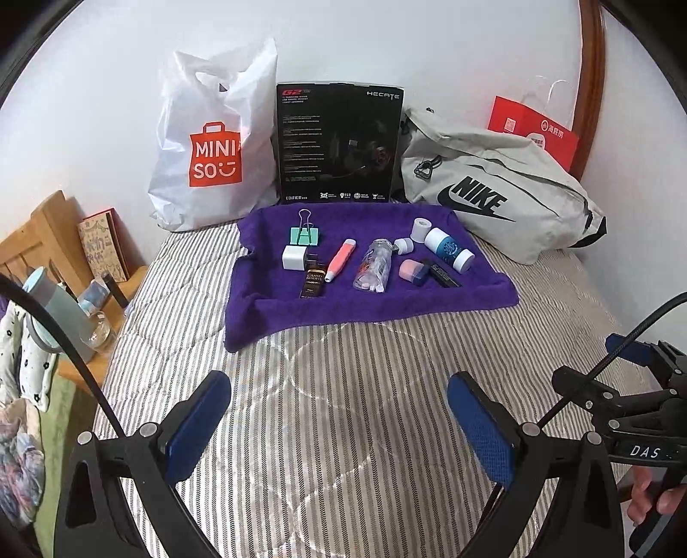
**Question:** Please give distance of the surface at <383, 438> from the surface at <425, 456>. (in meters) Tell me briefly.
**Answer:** Just about 0.043 metres.

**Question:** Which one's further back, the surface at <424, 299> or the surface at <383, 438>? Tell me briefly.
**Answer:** The surface at <424, 299>, by depth.

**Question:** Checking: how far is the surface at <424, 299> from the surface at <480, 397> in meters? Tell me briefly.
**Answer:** Just about 0.212 metres.

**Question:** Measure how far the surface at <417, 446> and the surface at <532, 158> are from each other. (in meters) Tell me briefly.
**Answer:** 0.475 metres or so.

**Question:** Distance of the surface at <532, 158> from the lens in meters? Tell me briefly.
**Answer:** Roughly 0.319 metres from the viewpoint.

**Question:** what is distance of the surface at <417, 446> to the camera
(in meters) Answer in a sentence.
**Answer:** It's about 0.205 metres away.

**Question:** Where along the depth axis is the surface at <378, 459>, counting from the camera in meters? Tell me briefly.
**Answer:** Roughly 0.199 metres.

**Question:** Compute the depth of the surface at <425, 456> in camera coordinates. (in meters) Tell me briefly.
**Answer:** Looks like 0.199 metres.

